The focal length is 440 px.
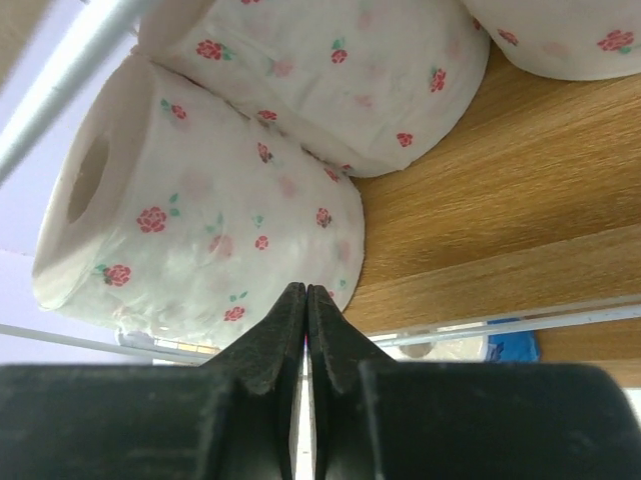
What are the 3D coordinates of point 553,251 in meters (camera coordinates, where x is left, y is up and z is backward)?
(-0.080, -0.004, -0.149)

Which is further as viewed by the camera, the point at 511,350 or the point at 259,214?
the point at 511,350

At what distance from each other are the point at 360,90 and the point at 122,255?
4.19 inches

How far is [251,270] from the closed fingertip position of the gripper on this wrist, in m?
0.032

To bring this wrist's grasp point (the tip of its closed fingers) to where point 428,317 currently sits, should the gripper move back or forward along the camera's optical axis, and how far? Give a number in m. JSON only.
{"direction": "forward", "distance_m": 0.027}

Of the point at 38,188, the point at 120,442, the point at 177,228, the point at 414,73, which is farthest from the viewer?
the point at 38,188

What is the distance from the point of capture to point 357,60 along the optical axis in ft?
0.526

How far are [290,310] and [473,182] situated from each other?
0.336ft

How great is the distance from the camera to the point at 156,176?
138mm

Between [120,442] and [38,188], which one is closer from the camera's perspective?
[120,442]

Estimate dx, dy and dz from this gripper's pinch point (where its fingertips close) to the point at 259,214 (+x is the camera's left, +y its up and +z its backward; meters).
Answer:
(0.018, 0.028, -0.016)

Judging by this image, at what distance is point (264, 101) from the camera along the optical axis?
164 mm

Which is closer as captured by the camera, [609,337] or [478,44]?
[478,44]

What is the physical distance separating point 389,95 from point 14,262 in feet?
2.647

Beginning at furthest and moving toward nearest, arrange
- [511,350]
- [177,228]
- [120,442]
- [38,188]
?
[38,188] > [511,350] > [177,228] > [120,442]

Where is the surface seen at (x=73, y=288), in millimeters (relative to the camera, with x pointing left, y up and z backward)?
(84, -16, -146)

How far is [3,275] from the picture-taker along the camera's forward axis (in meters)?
0.724

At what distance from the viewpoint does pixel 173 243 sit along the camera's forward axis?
151 millimetres

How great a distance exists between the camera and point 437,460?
0.095 feet

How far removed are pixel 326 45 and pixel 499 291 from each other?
0.353 feet

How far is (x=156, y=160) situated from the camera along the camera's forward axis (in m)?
0.137

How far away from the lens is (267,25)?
140 millimetres

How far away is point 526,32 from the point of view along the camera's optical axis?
15.7 cm

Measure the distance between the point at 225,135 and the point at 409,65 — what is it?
7.6cm

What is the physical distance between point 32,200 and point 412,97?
2.106ft

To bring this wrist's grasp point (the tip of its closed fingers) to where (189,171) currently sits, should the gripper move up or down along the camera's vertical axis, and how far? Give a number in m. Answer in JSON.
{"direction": "up", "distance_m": 0.041}

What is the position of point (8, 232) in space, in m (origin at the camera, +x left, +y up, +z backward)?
(0.510, 0.012, -0.696)
